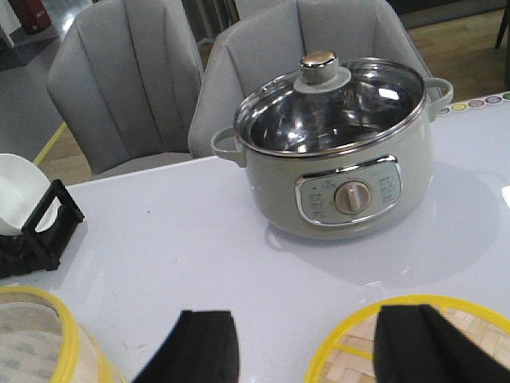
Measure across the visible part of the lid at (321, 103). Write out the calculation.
Physical span ≈ 23.5 cm
Opposite edges: (241, 103), (422, 103)
Apparent span = 422 - 241 = 181 px
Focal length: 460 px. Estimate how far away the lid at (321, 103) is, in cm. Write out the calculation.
Depth = focal length · physical span / apparent span = 460 · 23.5 / 181 = 59.7 cm
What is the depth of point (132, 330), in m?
0.548
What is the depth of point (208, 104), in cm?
89.9
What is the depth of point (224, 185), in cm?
75.1
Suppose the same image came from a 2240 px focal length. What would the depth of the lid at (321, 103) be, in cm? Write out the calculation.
Depth = focal length · physical span / apparent span = 2240 · 23.5 / 181 = 290.8 cm
